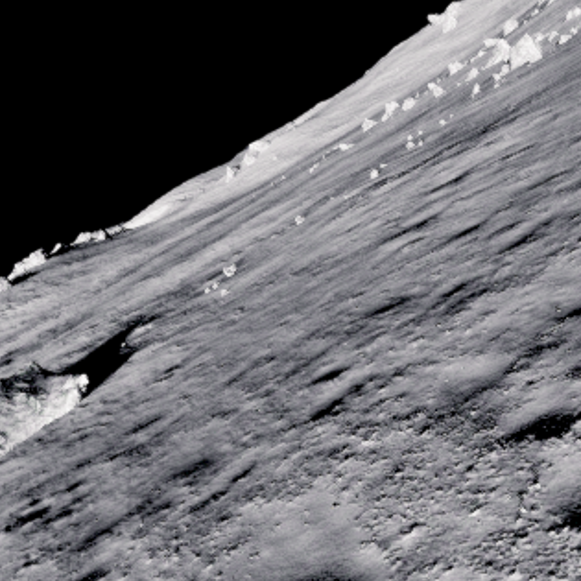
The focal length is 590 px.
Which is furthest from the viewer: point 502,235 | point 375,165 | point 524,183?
point 375,165

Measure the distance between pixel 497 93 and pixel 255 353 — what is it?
23.4 meters

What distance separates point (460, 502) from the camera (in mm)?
4822

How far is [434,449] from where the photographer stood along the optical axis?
5.67 m

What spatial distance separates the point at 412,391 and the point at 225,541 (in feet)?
8.74

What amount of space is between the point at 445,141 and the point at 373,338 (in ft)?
57.9

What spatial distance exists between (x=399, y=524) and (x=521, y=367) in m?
2.15

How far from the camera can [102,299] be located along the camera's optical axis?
48.5m

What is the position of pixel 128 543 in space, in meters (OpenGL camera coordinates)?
(-2.12, -3.30, -7.73)

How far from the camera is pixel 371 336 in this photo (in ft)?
30.4

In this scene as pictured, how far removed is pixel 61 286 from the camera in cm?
7994

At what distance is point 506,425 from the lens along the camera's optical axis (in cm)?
537

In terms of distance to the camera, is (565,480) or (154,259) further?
(154,259)

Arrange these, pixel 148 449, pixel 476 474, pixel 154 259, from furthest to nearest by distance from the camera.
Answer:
pixel 154 259, pixel 148 449, pixel 476 474

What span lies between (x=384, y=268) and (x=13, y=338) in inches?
2211

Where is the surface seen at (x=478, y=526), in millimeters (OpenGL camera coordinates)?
(1434, -1799, -4482)

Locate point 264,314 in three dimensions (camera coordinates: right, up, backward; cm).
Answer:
(-66, -62, -1528)

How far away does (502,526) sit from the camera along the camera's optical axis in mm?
4348

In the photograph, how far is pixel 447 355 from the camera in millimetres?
7230

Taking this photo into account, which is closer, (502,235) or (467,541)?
(467,541)

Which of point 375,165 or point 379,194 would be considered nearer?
point 379,194

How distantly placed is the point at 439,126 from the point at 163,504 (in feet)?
87.7

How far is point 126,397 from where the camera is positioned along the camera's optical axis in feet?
52.9
